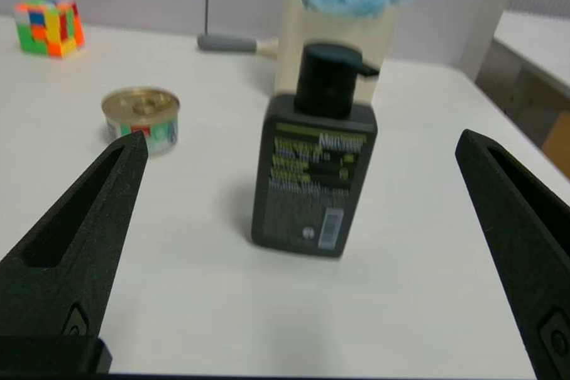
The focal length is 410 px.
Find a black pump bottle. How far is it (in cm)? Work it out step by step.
Position in the image: (319, 127)
Opposite edges: (262, 137), (369, 159)
Size in pixels = √((369 - 262)² + (159 - 137)²) = 109 px
Physical size ≈ 6.1 cm
Depth = focal length · physical size / size in pixels = 410 · 6.1 / 109 = 22.9 cm
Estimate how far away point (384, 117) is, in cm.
46.9
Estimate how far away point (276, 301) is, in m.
0.24
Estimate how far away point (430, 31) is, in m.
0.63
